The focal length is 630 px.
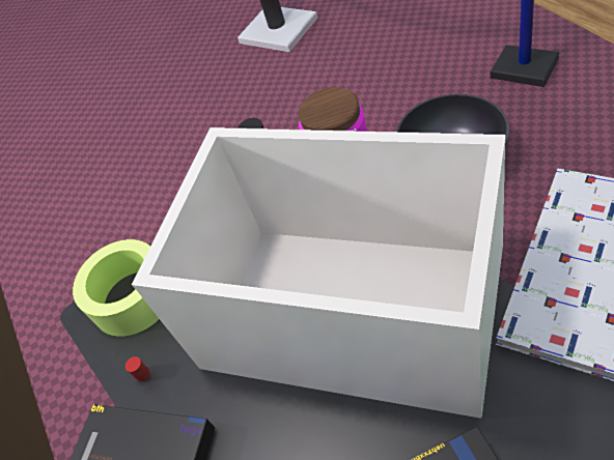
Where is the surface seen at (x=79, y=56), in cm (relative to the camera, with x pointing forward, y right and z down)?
(115.6, -41.9, -31.9)

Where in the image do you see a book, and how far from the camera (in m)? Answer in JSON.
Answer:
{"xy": [613, 281], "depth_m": 0.625}

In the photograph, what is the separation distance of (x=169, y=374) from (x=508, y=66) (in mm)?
591

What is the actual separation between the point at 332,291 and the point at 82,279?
11.73 inches

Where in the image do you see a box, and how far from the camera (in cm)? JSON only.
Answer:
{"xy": [138, 456], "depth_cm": 61.2}

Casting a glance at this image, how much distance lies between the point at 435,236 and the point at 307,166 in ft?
0.536

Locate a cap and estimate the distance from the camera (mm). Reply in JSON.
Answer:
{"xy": [137, 369], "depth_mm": 675}

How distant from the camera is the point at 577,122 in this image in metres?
0.784

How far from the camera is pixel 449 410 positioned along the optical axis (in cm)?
59.2

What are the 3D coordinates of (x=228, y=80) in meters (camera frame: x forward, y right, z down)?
(1.005, -0.125, -0.239)

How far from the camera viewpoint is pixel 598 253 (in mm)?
648

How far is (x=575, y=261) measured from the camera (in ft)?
2.126

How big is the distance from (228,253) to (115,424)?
21.4cm

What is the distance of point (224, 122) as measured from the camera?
941 mm

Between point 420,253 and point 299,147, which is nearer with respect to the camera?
point 299,147

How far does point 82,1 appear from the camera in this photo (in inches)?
50.68

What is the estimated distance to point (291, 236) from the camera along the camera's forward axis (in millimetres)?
770

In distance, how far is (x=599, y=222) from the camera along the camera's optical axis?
2.199ft
